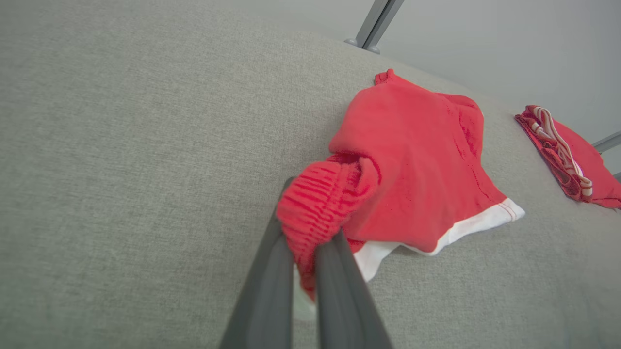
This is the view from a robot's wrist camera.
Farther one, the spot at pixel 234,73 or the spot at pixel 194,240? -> The spot at pixel 234,73
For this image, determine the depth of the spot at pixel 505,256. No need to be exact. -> Roughly 0.23 m
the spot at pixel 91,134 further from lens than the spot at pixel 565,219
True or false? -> False
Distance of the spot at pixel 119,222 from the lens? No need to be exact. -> Roughly 0.15 m
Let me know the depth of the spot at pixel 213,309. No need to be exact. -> Roughly 0.14 m
